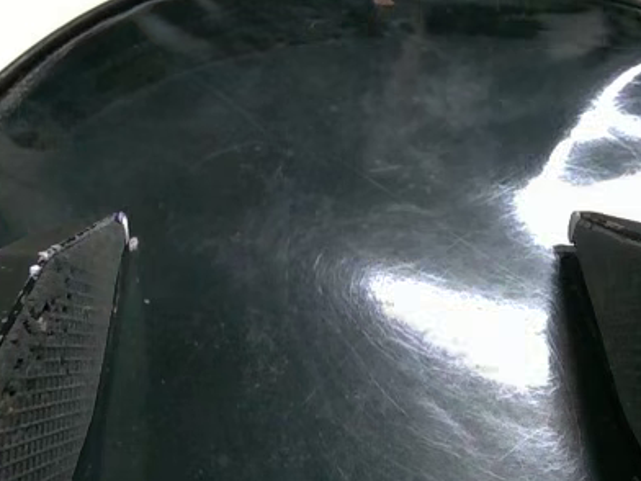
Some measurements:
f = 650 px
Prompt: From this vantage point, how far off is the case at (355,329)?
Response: 10.1 cm.

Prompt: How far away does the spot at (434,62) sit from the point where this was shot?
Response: 13.1 cm.

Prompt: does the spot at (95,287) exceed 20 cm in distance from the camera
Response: No.

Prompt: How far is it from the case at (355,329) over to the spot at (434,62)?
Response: 6.0 cm.

